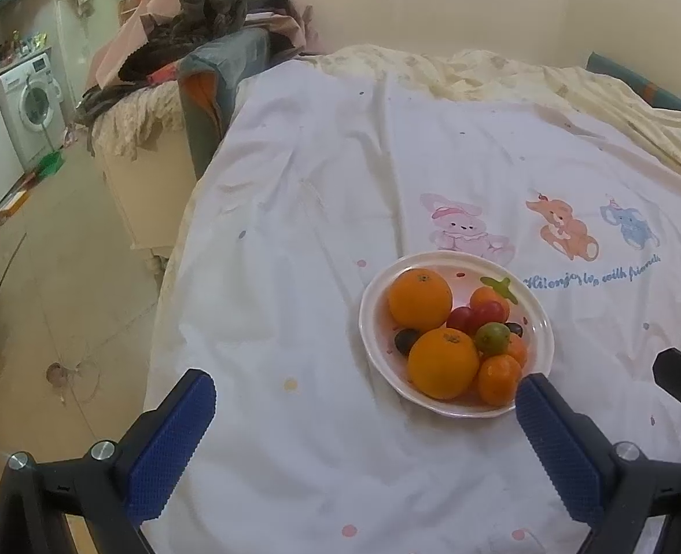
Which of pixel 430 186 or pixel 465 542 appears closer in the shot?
pixel 465 542

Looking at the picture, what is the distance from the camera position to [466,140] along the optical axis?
62.1cm

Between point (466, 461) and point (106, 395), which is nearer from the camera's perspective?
point (466, 461)

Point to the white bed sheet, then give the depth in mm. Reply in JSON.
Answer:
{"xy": [339, 480], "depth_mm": 232}

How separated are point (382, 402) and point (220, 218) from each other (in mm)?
297

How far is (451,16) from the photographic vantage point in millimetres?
1257

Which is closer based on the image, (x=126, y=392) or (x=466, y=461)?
(x=466, y=461)

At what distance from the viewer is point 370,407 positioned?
0.911 feet

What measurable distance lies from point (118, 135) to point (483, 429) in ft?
2.805

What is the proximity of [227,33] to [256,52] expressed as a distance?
0.115 m

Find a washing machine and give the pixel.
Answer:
(36,101)

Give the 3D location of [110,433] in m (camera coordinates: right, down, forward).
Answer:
(-0.586, 0.391, 0.700)

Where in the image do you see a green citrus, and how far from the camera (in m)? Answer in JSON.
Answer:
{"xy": [491, 338], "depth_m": 0.274}

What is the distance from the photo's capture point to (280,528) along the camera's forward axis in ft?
0.644

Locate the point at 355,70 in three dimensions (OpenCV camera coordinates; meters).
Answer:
(0.032, -0.537, 0.818)

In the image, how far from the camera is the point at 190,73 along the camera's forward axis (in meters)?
0.420

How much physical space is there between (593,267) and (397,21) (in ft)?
4.646

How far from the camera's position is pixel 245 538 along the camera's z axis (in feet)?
0.611

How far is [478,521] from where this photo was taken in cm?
20.4

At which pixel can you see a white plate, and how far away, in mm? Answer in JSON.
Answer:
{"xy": [536, 318], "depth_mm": 332}

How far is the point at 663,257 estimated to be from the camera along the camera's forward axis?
38.4cm
